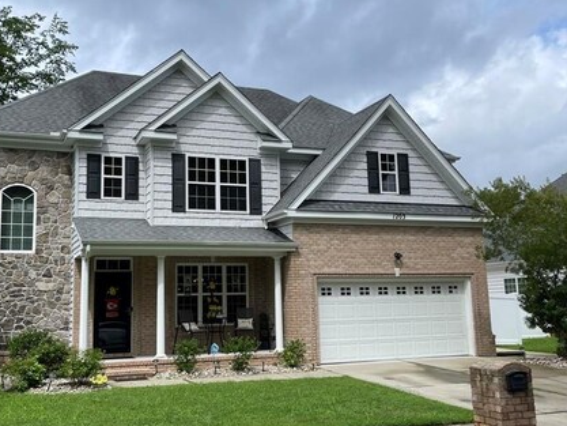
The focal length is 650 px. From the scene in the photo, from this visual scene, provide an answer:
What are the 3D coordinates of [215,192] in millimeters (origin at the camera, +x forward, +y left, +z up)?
(17285, 1819, 547)

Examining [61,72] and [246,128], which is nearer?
[246,128]

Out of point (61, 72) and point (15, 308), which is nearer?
point (15, 308)

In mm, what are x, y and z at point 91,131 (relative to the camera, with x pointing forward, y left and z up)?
(16344, 4909, 2088)

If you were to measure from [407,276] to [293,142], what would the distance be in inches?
198

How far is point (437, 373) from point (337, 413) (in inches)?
217

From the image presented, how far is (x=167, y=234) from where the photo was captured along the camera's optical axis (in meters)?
15.6

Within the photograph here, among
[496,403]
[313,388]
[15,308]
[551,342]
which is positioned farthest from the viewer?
[551,342]

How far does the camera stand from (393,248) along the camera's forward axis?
17546 millimetres

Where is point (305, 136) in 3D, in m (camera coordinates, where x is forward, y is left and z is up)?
(19.76, -0.65, 2.31)

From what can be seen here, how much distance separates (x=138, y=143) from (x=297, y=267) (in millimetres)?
5249

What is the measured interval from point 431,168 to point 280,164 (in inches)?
171

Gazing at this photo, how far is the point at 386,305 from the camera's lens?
17.4 meters

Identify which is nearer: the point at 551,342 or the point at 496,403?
the point at 496,403

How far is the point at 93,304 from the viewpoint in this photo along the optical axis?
52.5ft

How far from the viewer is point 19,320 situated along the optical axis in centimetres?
1576

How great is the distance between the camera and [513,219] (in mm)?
16369

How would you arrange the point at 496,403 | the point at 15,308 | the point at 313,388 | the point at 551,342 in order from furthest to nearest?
the point at 551,342, the point at 15,308, the point at 313,388, the point at 496,403

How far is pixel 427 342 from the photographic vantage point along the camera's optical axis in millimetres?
17722

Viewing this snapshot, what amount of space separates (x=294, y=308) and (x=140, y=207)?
4747 millimetres

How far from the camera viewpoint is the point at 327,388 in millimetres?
12417

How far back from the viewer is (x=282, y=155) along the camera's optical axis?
62.2 feet

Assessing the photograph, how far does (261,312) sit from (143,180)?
189 inches
